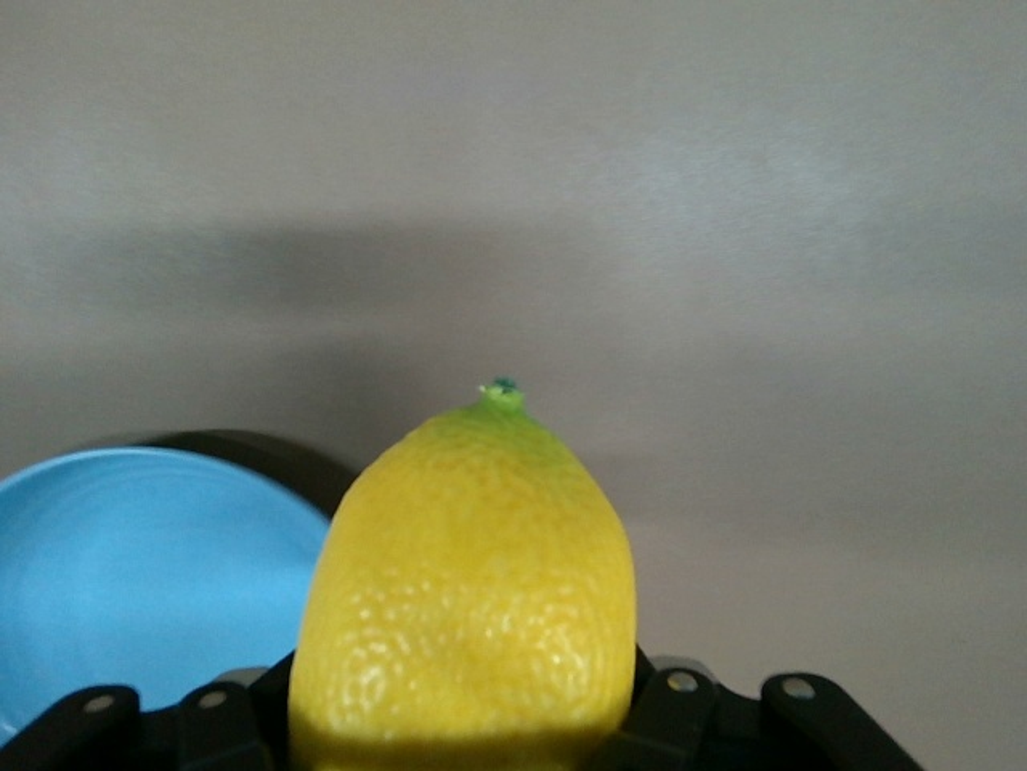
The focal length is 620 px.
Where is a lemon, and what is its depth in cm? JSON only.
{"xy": [469, 627], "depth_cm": 8.9}
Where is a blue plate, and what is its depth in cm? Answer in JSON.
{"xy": [158, 566], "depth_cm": 25.8}
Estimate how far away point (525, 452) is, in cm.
10.7
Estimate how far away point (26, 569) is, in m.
0.253
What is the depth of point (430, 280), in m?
0.238
